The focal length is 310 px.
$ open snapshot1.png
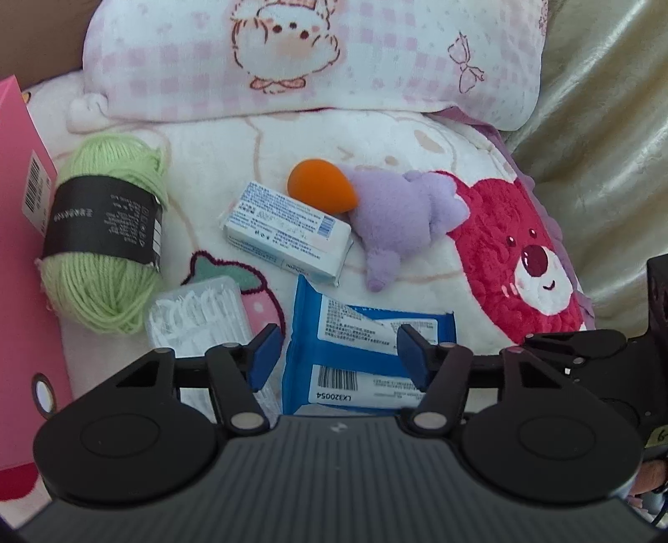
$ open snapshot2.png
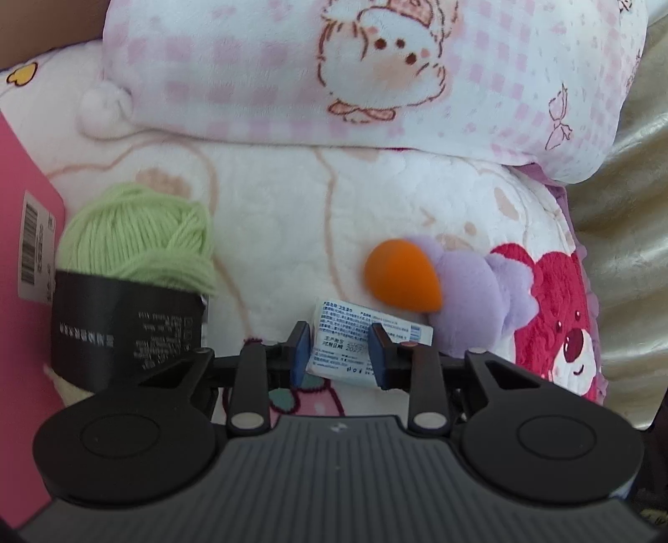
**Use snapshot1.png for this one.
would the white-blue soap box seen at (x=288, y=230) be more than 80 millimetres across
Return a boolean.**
false

